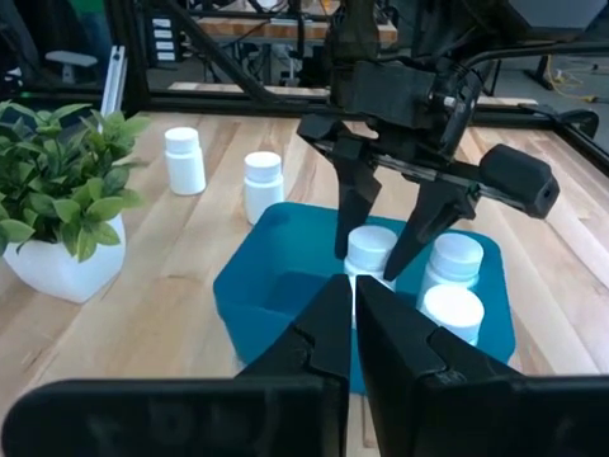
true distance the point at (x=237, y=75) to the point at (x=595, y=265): 57.7 cm.
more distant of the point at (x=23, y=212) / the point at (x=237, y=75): The point at (x=237, y=75).
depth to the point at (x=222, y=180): 52.5 cm.
